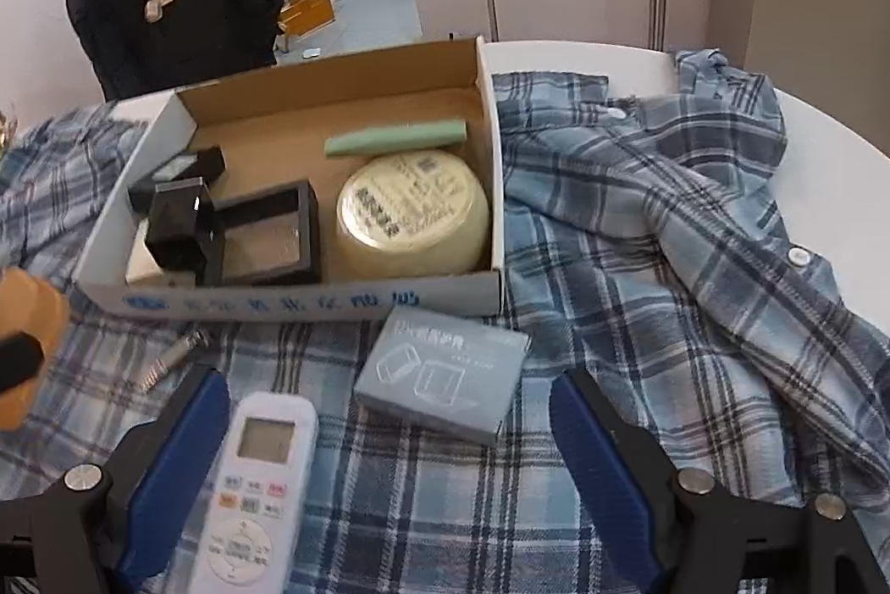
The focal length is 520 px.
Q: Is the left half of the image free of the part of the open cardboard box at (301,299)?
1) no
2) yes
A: 1
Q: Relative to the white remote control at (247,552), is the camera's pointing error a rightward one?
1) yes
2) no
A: 1
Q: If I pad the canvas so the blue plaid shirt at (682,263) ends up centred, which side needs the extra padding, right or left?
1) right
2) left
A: 1
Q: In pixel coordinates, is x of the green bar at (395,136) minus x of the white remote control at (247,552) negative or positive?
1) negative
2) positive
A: 2
